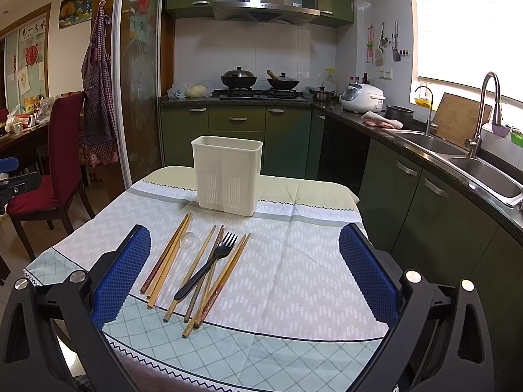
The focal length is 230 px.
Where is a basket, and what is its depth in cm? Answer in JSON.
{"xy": [228, 164], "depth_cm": 47.3}
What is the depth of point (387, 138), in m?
0.916
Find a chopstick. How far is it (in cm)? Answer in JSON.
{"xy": [167, 249], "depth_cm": 40.1}
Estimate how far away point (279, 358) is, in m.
0.212
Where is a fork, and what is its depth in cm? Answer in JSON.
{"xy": [221, 251], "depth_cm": 39.9}
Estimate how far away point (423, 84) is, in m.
1.183
